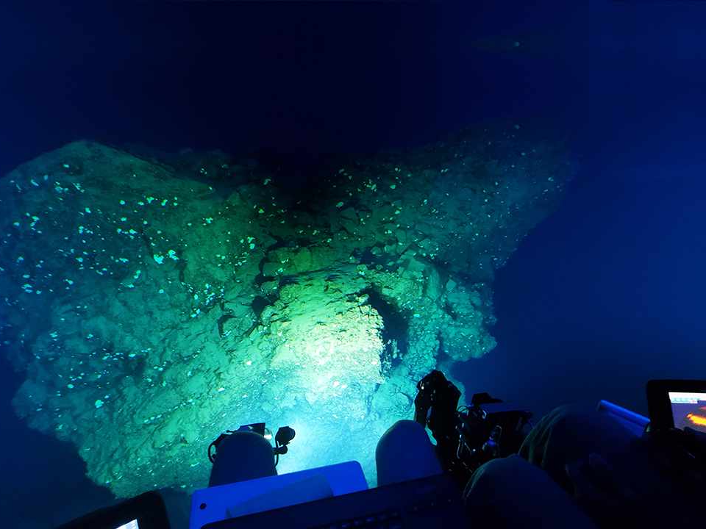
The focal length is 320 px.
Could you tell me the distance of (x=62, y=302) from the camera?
1.65m

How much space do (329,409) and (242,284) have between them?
1029mm

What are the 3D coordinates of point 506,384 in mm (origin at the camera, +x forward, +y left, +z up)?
(2036, -950, -751)

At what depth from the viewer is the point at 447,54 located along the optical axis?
1580 millimetres

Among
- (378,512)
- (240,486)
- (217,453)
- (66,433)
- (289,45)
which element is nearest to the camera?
(378,512)

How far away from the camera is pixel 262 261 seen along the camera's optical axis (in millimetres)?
1847

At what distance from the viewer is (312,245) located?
1.86 meters

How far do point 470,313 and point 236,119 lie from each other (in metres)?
1.84

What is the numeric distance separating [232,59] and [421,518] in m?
1.77

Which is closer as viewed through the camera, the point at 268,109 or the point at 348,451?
the point at 268,109

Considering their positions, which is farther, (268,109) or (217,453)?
(268,109)

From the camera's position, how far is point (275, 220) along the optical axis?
177cm

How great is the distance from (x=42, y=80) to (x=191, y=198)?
752mm

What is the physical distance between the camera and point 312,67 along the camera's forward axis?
4.93 feet

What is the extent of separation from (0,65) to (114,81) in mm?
439

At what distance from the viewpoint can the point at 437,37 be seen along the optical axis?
155 centimetres

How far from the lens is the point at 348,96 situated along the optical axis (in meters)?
1.56

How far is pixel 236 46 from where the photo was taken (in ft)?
4.70

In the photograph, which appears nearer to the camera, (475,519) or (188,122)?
(475,519)

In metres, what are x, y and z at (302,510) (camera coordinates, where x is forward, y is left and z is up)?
(0.52, 0.08, -0.40)

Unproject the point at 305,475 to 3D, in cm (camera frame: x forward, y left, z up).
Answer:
(69, 11, -46)

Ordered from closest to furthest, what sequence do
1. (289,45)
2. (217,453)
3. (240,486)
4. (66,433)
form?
(240,486) → (217,453) → (289,45) → (66,433)

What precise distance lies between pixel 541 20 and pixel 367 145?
999 mm
